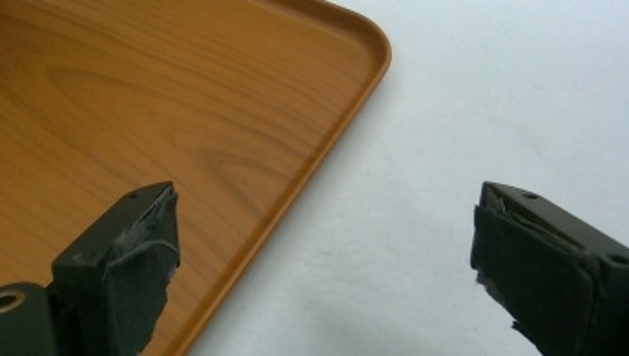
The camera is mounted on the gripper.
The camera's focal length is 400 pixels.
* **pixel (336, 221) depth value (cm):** 16.5
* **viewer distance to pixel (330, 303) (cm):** 14.7
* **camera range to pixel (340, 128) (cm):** 17.8
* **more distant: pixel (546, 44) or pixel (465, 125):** pixel (546, 44)
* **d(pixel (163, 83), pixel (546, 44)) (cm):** 22.1
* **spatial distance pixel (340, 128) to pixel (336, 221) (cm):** 4.2
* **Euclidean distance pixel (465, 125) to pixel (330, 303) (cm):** 11.5
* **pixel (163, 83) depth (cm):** 19.7
